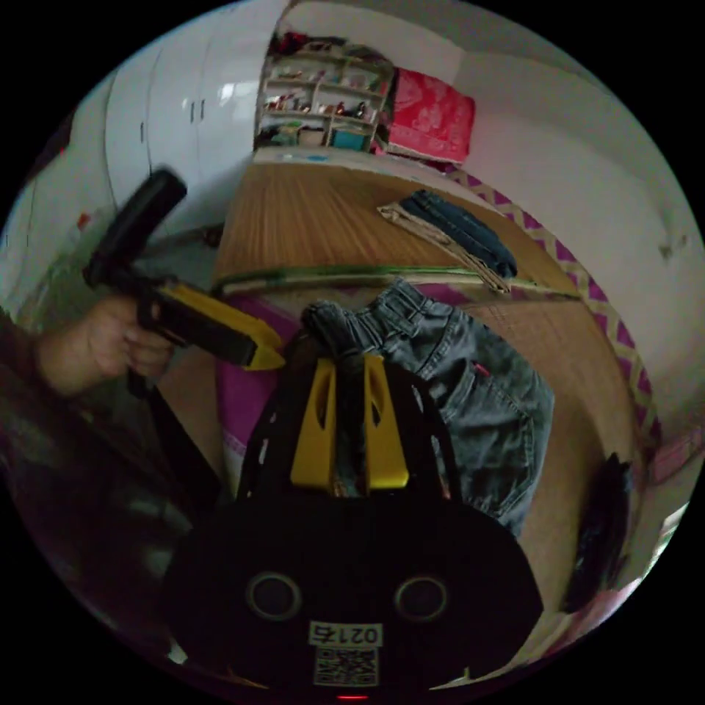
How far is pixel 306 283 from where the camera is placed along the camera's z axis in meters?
0.48

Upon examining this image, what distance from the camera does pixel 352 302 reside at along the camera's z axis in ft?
1.58

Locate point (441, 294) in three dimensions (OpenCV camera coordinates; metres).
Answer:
(0.246, -0.184, 0.546)

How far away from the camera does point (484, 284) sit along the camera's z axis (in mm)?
640

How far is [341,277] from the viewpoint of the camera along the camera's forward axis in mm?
501

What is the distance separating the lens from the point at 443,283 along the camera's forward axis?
582mm

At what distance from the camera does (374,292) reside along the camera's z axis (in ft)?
1.68

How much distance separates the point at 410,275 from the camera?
55.2 centimetres

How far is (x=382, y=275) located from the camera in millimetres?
528

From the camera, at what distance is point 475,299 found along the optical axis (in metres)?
0.58
